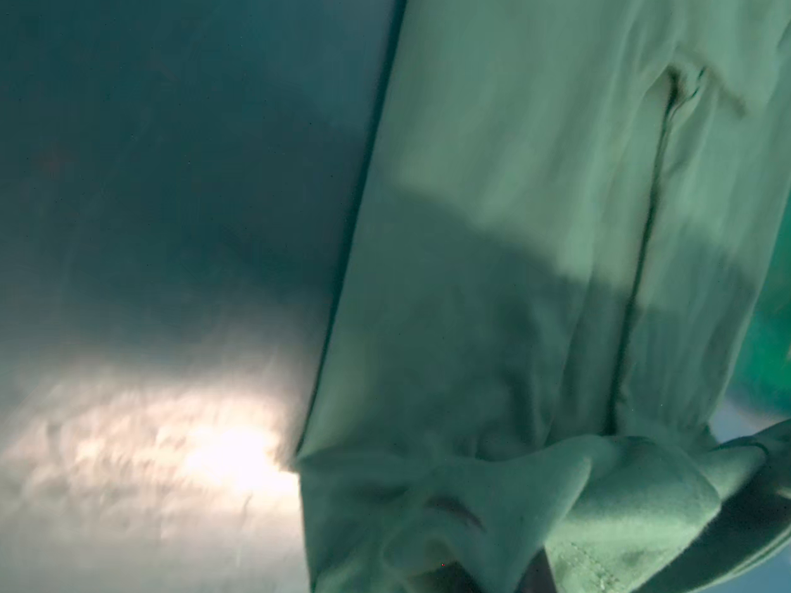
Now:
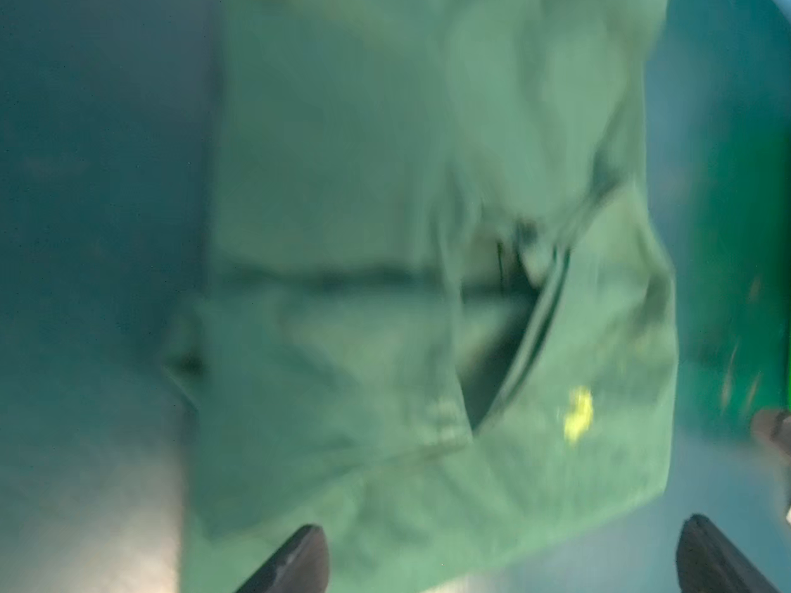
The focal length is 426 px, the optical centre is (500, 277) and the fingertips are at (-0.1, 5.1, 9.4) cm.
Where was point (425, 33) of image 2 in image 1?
out of view
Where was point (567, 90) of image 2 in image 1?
out of view
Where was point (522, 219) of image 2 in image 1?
[710, 68]
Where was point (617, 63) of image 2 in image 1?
out of view
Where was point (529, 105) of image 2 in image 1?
out of view
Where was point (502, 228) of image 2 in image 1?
[690, 65]
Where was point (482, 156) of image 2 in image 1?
out of view
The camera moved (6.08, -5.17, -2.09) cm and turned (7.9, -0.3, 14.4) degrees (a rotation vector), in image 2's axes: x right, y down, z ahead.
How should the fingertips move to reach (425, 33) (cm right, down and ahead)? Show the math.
Match in image 1: out of view, so can't triangulate
Depth ≈ 19.3 cm
Right of the camera ≈ -3.4 cm
Down from the camera ≈ -10.4 cm
From the fingertips = (right, down, depth) - fingertips = (-3.4, -10.4, 19.3) - (-0.1, 5.1, 9.4) = (-3.3, -15.5, 9.9) cm
Between the fingers? no
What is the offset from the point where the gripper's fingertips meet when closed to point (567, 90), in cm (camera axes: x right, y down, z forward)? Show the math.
Match in image 1: out of view, so can't triangulate
Depth ≈ 24.1 cm
Right of the camera ≈ 3.8 cm
Down from the camera ≈ -9.9 cm
From the fingertips = (right, down, depth) - fingertips = (3.8, -9.9, 24.1) - (-0.1, 5.1, 9.4) = (3.9, -15.0, 14.7) cm
Between the fingers? no
